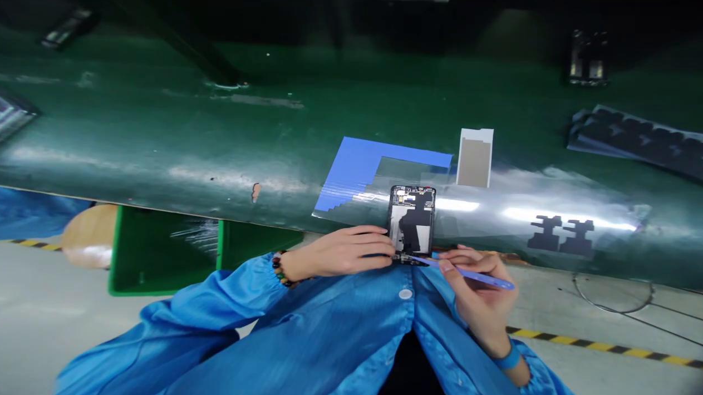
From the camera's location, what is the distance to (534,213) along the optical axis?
0.26 meters

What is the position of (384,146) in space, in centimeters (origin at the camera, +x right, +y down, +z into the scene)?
(6.1, -12.3, 31.0)

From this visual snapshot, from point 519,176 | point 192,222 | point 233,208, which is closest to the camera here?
point 519,176

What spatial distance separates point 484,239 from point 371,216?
0.19 meters

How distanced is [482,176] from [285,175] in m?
0.35

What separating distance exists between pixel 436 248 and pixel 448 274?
0.261 feet

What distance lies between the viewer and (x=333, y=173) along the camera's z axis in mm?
315

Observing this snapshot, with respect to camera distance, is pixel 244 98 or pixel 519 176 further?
pixel 244 98

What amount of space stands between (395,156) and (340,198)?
139 mm

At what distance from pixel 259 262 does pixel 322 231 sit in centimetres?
10.6

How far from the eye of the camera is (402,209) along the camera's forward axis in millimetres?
285

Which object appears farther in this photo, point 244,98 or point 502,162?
point 244,98

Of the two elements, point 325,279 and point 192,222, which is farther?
point 192,222

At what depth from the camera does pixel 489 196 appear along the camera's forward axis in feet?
0.90

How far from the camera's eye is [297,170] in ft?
1.06

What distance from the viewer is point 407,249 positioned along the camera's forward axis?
27.6cm

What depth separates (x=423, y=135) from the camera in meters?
0.30

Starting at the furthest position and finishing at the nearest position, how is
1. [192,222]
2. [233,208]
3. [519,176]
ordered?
[192,222], [233,208], [519,176]

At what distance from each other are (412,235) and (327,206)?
0.16 meters

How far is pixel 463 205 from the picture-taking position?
0.28 m

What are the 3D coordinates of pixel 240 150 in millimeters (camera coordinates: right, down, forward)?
(-207, -118, 346)

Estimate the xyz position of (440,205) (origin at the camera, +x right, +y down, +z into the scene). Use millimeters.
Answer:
(152, 18, 281)

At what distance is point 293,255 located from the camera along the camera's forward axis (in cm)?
27.3
